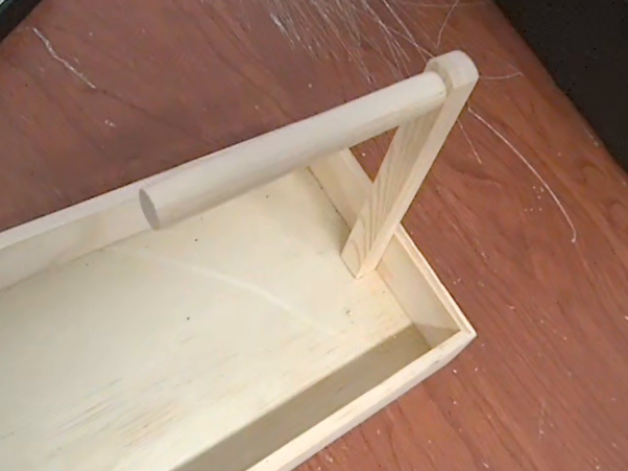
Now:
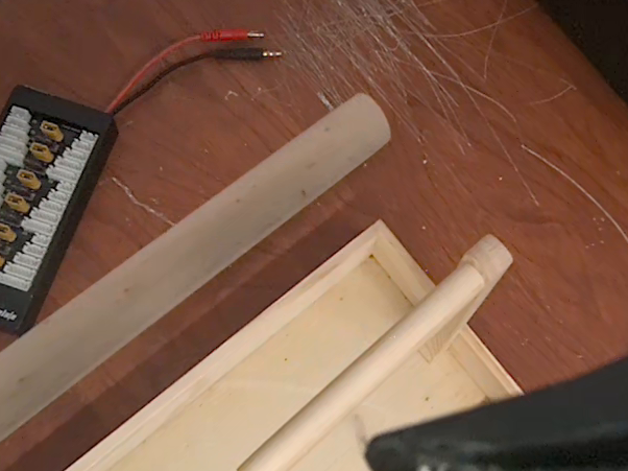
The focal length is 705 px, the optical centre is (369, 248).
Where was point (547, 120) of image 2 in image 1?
[494, 93]
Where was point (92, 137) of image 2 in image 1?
out of view
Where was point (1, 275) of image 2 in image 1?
out of view
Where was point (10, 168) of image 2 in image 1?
out of view
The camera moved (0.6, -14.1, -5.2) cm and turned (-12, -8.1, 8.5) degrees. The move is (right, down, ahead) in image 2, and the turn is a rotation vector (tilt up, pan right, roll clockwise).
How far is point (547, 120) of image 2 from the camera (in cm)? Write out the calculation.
Match in image 1: (494, 93)
Lens distortion: small, but non-square pixels can throw off triangulation
Depth ~ 52.2 cm
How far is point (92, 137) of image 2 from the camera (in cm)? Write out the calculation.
Match in image 1: out of view, so can't triangulate
Depth ~ 45.5 cm
